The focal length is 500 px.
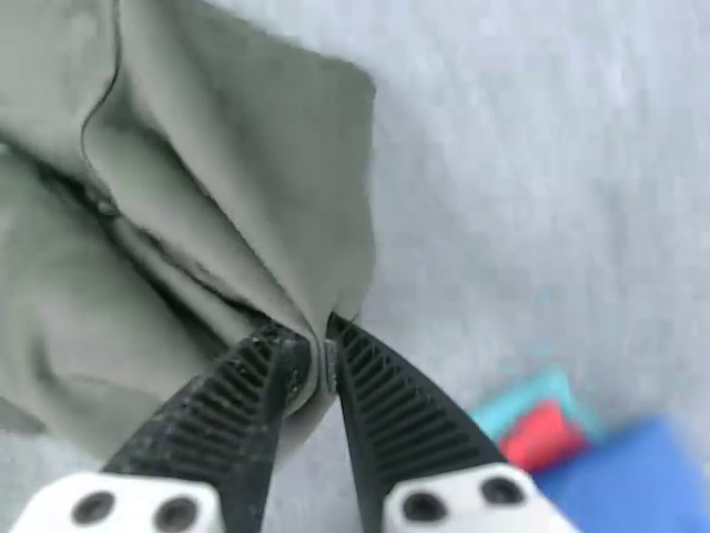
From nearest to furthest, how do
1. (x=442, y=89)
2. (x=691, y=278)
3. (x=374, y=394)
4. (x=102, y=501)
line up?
(x=102, y=501) → (x=374, y=394) → (x=442, y=89) → (x=691, y=278)

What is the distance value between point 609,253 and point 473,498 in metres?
0.23

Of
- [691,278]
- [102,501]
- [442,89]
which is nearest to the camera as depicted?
[102,501]

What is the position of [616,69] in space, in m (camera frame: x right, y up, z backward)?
(0.129, 0.092, -0.244)

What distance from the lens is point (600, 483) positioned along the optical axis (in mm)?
239

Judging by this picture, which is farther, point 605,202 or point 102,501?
point 605,202

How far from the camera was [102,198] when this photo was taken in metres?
0.20

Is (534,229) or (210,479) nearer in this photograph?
(210,479)

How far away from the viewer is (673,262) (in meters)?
0.27

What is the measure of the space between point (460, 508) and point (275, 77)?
17.8 centimetres

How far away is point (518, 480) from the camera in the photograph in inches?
3.06

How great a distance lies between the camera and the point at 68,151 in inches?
7.69

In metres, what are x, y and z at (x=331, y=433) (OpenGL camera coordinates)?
(-0.009, -0.090, -0.262)

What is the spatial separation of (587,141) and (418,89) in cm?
8.9

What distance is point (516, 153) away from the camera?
9.65 inches

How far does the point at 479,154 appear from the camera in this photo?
243mm

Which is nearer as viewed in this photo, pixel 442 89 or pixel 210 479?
pixel 210 479

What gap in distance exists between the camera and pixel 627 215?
0.26 metres

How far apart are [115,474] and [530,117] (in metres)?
0.23

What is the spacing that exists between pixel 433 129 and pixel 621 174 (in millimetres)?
101

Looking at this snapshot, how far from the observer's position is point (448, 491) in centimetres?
7.6

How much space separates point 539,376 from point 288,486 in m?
0.14

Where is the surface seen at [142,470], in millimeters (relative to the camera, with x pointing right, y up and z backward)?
(-33, -34, -82)
